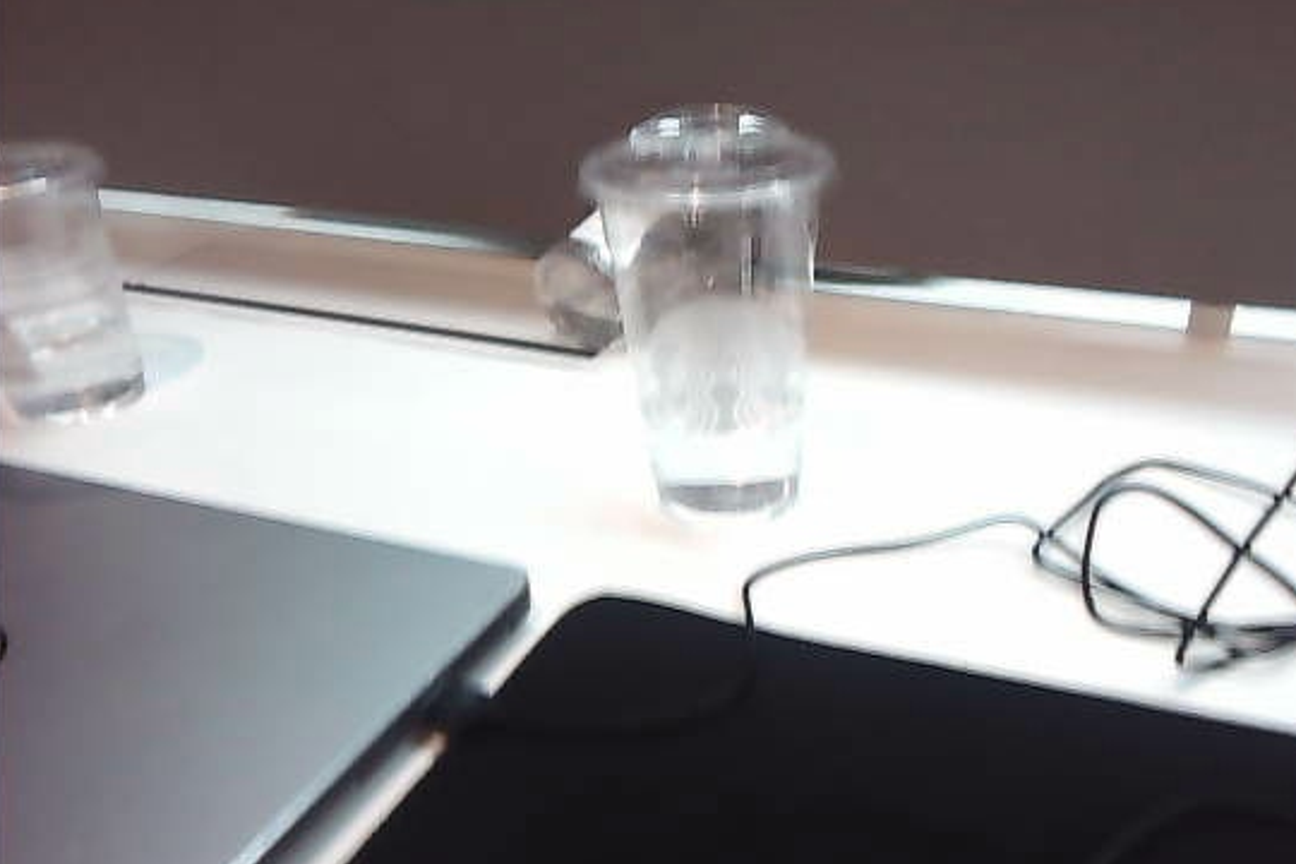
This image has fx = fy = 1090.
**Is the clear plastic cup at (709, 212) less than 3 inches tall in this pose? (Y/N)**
N

